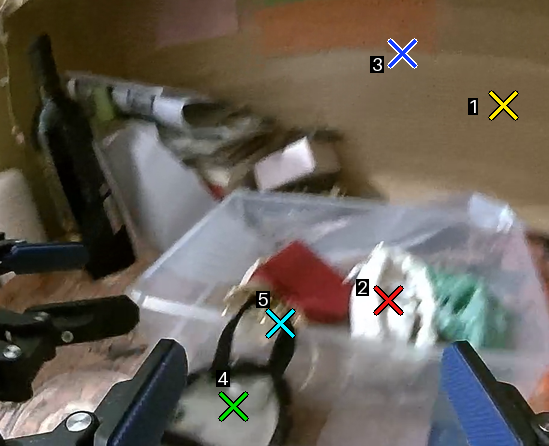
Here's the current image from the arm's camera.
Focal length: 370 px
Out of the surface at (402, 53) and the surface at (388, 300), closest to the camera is the surface at (388, 300).
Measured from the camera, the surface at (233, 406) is 20.5 centimetres away.
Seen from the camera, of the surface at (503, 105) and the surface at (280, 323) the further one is the surface at (503, 105).
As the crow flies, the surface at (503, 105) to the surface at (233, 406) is 35.4 centimetres.
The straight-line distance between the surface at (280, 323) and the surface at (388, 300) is 8.7 centimetres.
